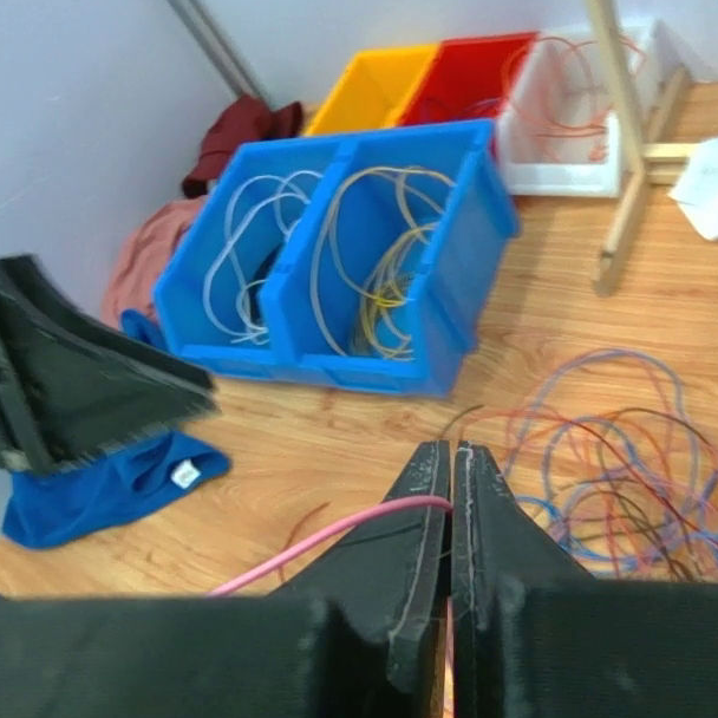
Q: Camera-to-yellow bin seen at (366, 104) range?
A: The z-distance from the camera to the yellow bin seen at (366, 104) is 911mm.
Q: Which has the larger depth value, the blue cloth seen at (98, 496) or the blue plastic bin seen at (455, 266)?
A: Checking the blue cloth seen at (98, 496) against the blue plastic bin seen at (455, 266), the farther from the camera turns out to be the blue cloth.
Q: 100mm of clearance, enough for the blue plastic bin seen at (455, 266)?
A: No.
